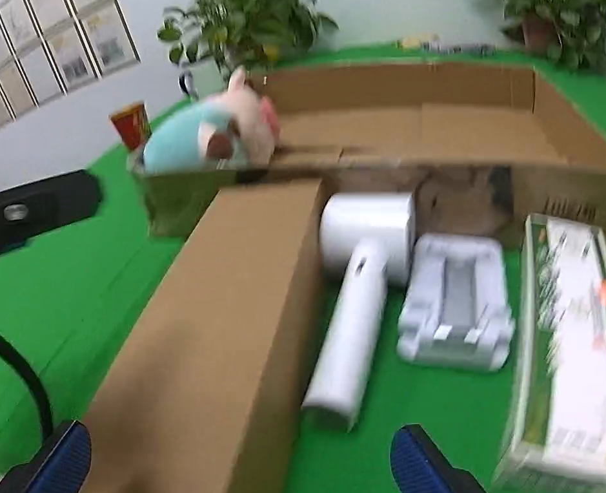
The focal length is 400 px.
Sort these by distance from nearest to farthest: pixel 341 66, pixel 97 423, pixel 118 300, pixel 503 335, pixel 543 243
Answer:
1. pixel 97 423
2. pixel 503 335
3. pixel 543 243
4. pixel 118 300
5. pixel 341 66

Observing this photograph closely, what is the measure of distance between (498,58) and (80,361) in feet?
3.809

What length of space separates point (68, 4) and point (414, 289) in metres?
1.932

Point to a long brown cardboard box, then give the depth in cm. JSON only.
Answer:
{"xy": [223, 329], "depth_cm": 17.3}

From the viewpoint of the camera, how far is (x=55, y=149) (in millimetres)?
1859

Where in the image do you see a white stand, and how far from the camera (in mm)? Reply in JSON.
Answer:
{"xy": [455, 309], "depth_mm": 216}

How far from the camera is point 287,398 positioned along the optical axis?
17.5 centimetres

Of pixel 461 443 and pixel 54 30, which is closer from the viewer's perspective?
pixel 461 443

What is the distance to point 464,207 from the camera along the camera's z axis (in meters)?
0.264

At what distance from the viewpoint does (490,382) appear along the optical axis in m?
0.195

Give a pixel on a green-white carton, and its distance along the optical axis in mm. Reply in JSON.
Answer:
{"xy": [565, 355], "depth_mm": 157}

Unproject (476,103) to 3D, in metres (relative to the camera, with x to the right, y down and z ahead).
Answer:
(0.260, -0.217, 0.520)

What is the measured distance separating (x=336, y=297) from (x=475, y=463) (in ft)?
0.451

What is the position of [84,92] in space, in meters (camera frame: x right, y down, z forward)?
(-1.012, -0.799, 1.617)

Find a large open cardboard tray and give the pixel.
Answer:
(578,135)

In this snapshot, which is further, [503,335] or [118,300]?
[118,300]

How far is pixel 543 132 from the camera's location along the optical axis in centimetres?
44.0

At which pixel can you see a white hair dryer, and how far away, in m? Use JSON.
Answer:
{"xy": [358, 304], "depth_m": 0.210}

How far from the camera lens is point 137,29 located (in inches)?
54.77

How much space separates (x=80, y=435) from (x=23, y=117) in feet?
7.846

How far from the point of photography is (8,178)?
6.805 ft

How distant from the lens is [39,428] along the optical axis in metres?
0.205
